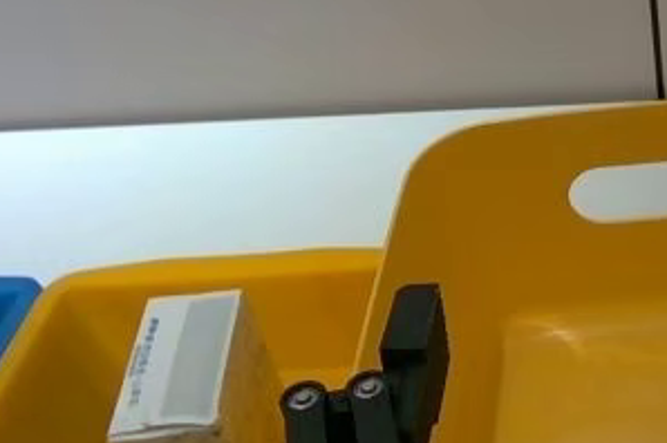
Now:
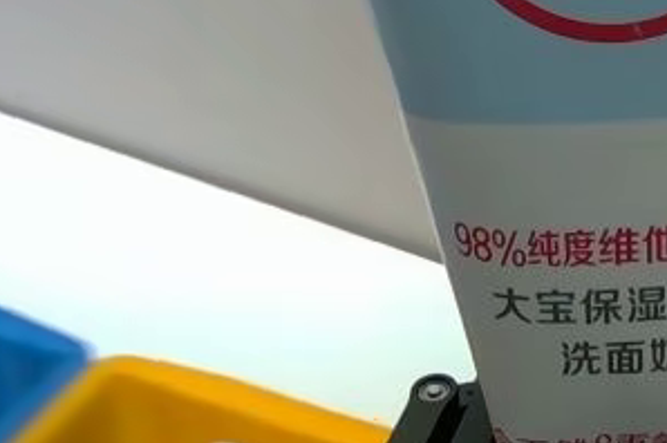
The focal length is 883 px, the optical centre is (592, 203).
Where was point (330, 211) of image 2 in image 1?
[238, 109]
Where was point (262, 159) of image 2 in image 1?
[158, 85]
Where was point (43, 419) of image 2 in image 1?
[15, 344]
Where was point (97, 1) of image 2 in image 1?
out of view
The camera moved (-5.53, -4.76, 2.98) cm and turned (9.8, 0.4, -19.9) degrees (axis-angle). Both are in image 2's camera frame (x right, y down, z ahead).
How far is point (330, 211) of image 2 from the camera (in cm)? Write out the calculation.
In image 1: (238, 109)
Lens distortion: small
With the camera's turn undone = (238, 109) rotated by (-9.8, -0.4, 19.9) degrees = (263, 143)
Shift in y = 143 - 211 = -68 px
Pixels from centre = 143 - 203 = -60 px
Depth = (focal length × move down - pixels from centre × move ahead) / shift = (883 × (-4.76) - (-60) × 2.98) / (-68) = (-4203.08 - (-178.8)) / (-68) = -4024.28 / (-68) = 59.2 cm
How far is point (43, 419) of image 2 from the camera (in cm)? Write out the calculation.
In image 1: (15, 344)
Lens distortion: too large to triangulate
Depth ≈ 32.3 cm
